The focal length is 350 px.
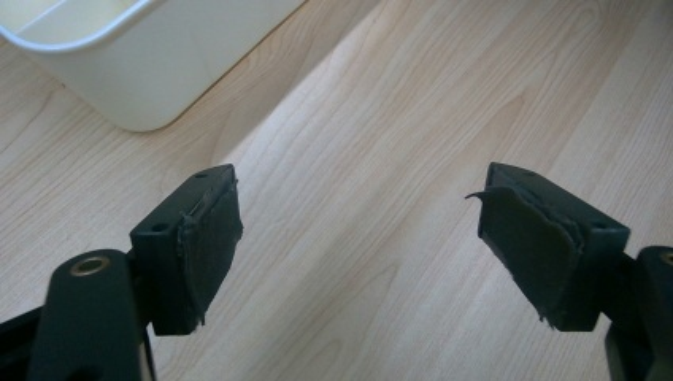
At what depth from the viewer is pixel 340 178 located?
7.87 inches

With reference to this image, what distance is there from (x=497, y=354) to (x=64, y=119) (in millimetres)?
275

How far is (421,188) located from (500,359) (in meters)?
0.096

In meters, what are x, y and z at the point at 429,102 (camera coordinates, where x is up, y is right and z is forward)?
(0.057, 0.060, 0.221)

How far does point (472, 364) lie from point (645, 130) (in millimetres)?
189

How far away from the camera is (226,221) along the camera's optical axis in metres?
0.094

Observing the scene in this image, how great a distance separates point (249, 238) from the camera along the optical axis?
0.607 feet

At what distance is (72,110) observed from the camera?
8.14 inches

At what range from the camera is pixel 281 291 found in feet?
0.578

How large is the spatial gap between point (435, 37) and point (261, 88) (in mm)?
127

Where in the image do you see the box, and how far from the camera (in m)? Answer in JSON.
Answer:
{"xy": [135, 54], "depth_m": 0.155}

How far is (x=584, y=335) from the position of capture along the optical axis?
0.174m

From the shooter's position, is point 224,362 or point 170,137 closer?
point 224,362

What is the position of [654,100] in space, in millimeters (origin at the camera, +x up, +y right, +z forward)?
(60, 213, 229)

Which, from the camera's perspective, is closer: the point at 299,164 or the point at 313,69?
the point at 299,164

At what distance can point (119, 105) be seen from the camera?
0.174 m

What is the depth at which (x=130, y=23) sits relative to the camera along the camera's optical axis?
0.142 m

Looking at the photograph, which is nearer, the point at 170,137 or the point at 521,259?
the point at 521,259
